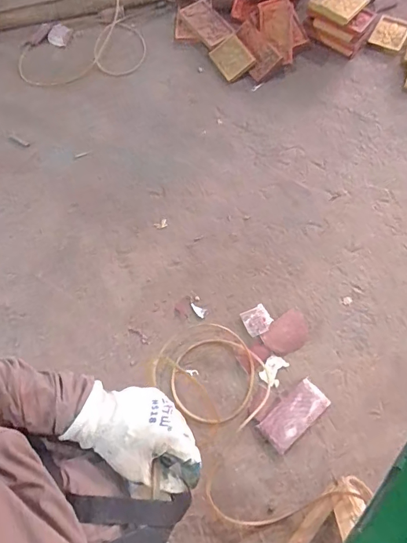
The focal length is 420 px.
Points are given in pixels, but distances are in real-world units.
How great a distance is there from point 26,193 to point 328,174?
3.678 feet

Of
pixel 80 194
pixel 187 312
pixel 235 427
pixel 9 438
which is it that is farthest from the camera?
pixel 80 194

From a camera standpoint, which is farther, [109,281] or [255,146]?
[255,146]

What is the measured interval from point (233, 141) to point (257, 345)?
77.6cm

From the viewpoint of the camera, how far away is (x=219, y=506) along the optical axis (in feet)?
4.014

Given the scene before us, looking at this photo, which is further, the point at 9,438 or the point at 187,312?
the point at 187,312

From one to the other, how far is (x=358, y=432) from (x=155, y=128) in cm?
130.6

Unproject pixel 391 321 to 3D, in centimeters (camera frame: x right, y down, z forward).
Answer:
(60.6, 16.1, 136.7)

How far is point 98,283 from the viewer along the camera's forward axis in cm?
142.8

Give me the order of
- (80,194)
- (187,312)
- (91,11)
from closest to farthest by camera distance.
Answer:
1. (187,312)
2. (80,194)
3. (91,11)

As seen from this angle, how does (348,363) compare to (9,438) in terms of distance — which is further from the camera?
(348,363)

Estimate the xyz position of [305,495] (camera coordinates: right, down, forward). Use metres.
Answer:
(0.289, 0.634, 1.202)

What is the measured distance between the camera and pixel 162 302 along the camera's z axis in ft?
4.549

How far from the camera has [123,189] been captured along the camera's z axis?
1.557 metres

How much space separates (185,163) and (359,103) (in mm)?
723

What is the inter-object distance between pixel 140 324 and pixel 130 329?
3.6cm

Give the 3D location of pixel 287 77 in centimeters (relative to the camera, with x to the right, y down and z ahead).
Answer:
(33.7, -77.9, 167.8)

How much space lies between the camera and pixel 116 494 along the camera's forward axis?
417 mm

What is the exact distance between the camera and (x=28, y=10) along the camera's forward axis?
5.756 ft

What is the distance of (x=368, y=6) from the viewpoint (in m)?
1.663

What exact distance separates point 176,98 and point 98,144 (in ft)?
1.237

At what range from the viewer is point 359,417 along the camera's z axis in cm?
126.9

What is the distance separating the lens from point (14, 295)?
55.13 inches
